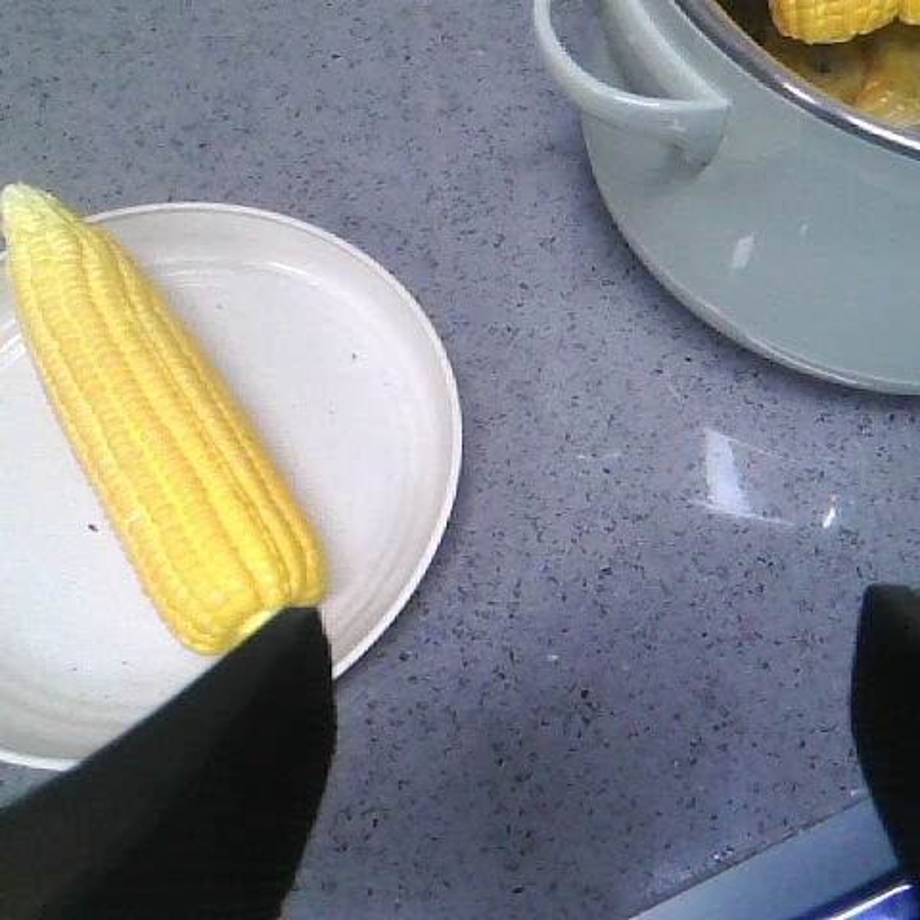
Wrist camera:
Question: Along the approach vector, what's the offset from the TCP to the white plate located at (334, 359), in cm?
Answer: About 23.5 cm

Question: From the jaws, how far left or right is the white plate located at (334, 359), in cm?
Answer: Left: 9.3 cm

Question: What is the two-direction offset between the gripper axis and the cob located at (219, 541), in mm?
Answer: Left: 106 mm and down: 62 mm

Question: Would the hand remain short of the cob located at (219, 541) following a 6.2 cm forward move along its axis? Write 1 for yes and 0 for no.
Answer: 1

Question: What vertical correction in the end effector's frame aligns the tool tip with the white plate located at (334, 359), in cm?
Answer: Down: 3.7 cm

